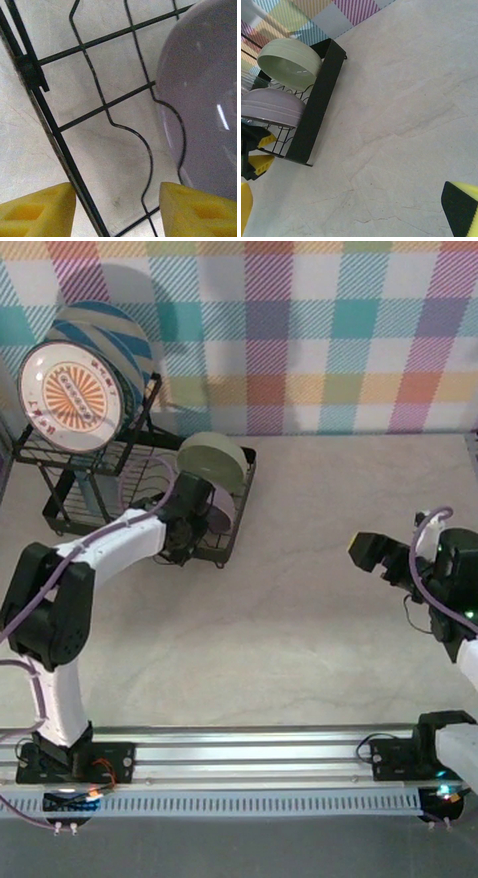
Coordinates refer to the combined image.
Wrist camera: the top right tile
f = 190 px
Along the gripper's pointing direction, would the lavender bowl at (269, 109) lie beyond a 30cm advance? no
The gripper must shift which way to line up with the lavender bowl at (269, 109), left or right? left
